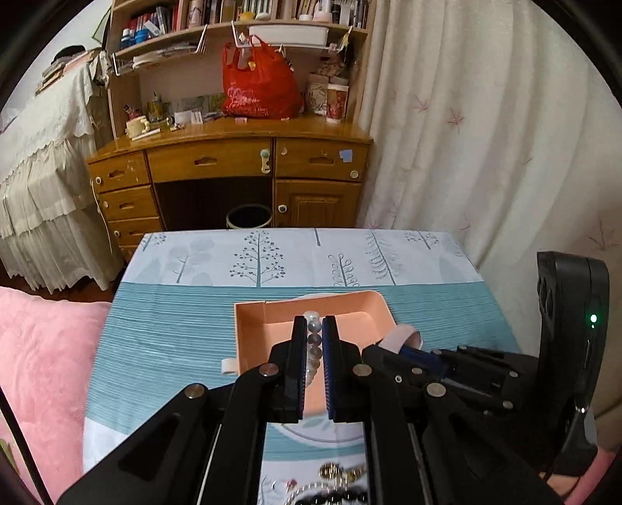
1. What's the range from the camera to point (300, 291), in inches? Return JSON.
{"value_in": 13.5}
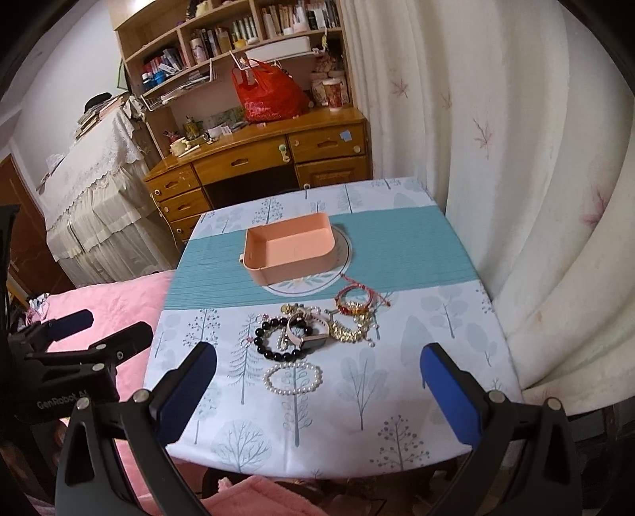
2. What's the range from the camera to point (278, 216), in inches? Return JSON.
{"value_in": 23.9}
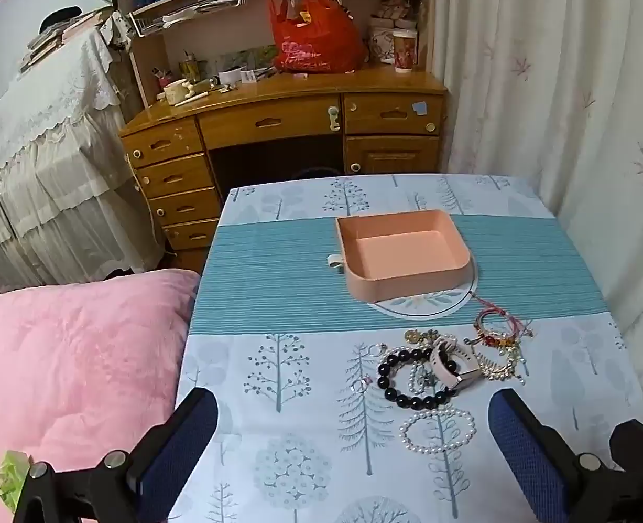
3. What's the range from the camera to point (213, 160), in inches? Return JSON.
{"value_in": 45.5}
